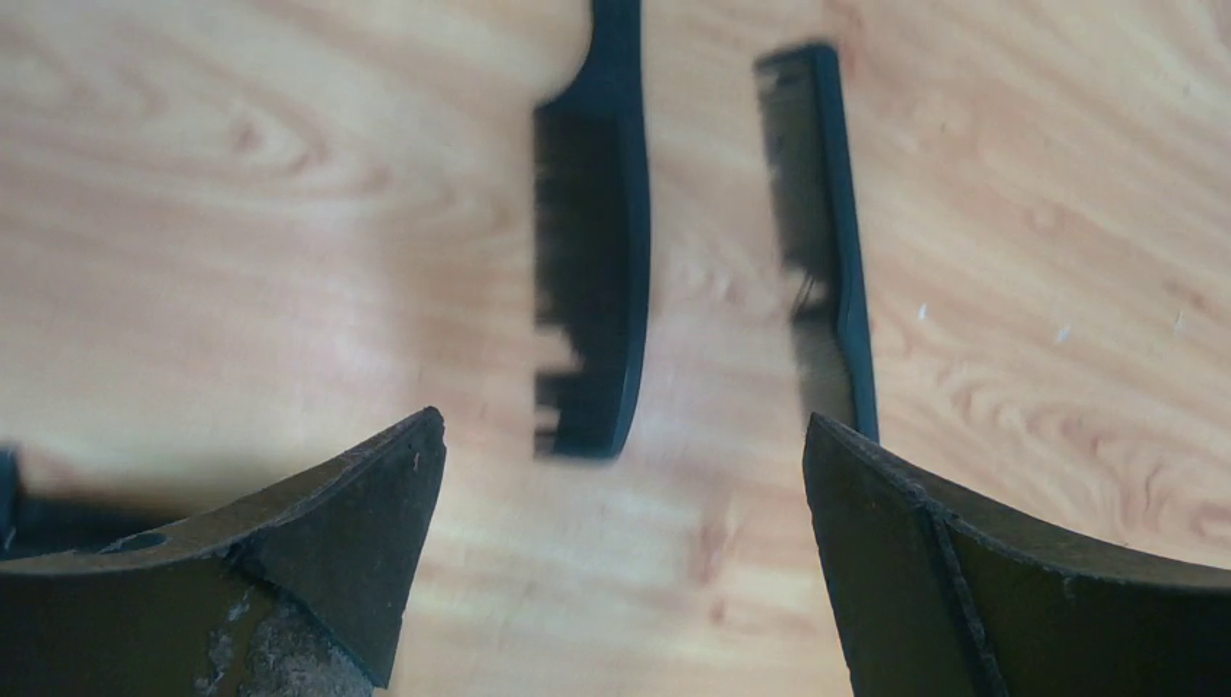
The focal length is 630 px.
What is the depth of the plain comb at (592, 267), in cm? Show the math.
True size ~ 13.1 cm
Edges: (591, 38), (593, 458)
Apparent size = sqrt((593 - 591)**2 + (458 - 38)**2) = 420 px
Depth = focal length * true size / apparent size = 630 * 13.1 / 420 = 19.6 cm
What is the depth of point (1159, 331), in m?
0.251
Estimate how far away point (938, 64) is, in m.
0.200
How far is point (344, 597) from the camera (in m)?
0.097
